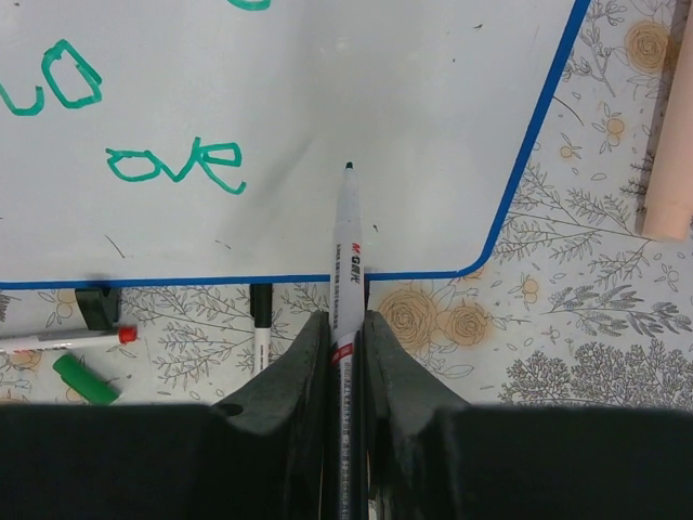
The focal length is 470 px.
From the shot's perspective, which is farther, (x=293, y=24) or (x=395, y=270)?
(x=395, y=270)

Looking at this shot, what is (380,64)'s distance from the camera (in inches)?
7.60

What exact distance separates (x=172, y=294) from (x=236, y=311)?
42 mm

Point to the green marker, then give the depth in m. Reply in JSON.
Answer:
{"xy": [348, 237], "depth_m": 0.149}

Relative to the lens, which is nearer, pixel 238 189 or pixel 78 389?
pixel 238 189

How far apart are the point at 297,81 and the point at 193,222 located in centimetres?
9.5

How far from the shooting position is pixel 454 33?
0.185 meters

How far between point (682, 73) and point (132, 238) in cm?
36.9

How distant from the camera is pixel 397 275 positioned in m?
0.288

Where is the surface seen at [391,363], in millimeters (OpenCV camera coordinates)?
(10, 22, 100)

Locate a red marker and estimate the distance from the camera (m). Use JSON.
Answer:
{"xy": [4, 348], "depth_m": 0.275}

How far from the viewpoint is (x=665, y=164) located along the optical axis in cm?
31.2

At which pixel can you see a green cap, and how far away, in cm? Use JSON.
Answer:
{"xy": [83, 379], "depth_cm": 28.1}

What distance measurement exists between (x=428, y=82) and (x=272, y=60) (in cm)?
6.6

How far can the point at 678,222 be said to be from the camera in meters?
0.305

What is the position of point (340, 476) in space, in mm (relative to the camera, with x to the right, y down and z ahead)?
(-1, 44, 95)

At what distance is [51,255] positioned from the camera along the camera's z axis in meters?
0.257

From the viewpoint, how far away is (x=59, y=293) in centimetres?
28.9

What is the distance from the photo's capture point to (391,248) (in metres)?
0.270

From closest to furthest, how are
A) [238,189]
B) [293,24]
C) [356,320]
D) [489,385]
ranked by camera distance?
[356,320]
[293,24]
[238,189]
[489,385]
